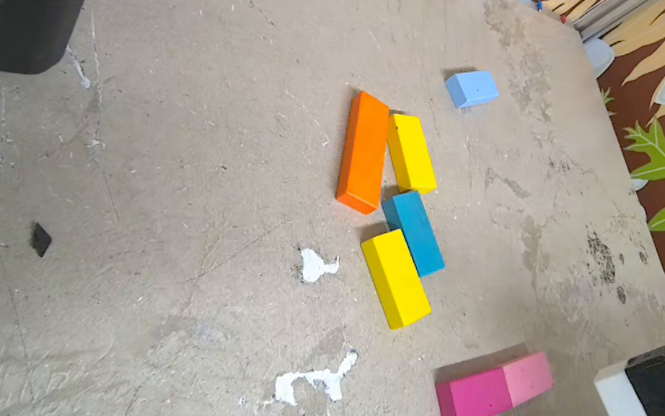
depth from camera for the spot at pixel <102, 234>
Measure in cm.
25.5 cm
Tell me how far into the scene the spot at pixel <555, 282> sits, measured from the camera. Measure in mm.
465 mm
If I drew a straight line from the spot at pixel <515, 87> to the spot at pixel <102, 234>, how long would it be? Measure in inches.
18.2 in
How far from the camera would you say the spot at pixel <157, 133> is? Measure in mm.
289 mm
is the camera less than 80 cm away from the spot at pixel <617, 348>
yes
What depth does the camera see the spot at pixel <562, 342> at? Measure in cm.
44.1 cm
